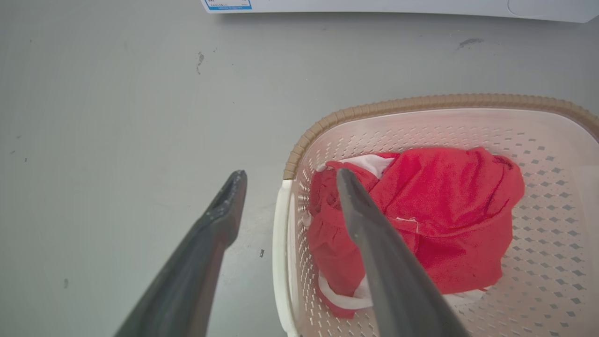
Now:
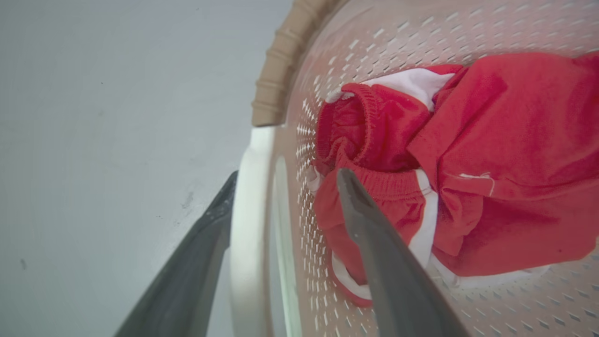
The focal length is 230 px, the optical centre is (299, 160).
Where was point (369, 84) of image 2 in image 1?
[342, 162]
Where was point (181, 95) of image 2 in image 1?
[214, 160]
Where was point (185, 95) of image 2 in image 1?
[217, 160]
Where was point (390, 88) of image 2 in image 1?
[354, 164]
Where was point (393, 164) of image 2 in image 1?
hidden
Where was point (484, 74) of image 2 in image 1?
[414, 158]
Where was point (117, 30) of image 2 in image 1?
[175, 113]
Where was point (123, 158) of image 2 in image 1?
[162, 203]
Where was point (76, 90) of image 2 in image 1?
[135, 150]
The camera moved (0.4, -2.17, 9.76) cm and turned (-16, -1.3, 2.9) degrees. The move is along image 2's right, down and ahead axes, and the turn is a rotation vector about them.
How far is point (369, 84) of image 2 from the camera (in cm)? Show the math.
Same point in image 1: (342, 162)
Lens distortion: small
Without the rotation = (342, 162) rotated by (16, 1.3, -2.9) degrees = (348, 94)
Disparity in x = 348 - 369 = -21 px
Pixels from centre = 348 - 299 = 49 px
Depth = (focal length * move right - pixels from centre * move ahead) / disparity = (230 * 0.4 - 49 * 9.76) / (-21) = (92 - 478.24) / (-21) = -386.24 / (-21) = 18.4 cm
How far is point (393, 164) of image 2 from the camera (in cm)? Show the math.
Same point in image 1: hidden, so can't triangulate
Estimated depth: about 19.0 cm
